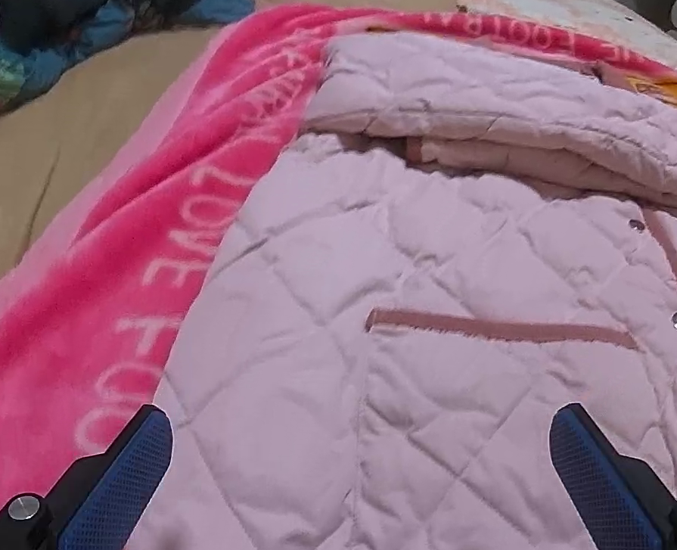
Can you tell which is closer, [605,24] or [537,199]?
[537,199]

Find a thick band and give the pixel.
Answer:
(548,128)

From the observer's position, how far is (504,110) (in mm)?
310

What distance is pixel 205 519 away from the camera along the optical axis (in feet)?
0.478

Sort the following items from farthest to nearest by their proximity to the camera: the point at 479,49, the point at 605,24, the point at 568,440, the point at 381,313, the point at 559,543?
the point at 605,24, the point at 479,49, the point at 381,313, the point at 559,543, the point at 568,440

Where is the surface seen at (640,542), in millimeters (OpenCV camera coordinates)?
(53, 47, 59)

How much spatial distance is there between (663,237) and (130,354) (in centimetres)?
36.6

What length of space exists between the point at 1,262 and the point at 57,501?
0.327 meters

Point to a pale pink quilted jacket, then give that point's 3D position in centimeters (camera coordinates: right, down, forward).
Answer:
(435, 347), at (4.3, 3.2, 20.3)

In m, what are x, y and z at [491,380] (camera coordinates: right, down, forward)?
(0.065, 0.045, 0.189)

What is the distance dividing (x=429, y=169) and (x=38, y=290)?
0.283 metres

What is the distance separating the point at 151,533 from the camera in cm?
14.0

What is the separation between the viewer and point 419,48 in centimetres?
39.9

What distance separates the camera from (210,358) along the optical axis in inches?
7.63

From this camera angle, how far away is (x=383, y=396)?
18.5cm

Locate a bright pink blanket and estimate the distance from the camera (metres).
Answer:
[147, 241], 0.292 metres

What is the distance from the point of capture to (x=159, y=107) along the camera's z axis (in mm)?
479

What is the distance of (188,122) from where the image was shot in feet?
1.449

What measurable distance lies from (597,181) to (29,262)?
43.0cm

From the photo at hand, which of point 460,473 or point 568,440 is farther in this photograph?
point 460,473
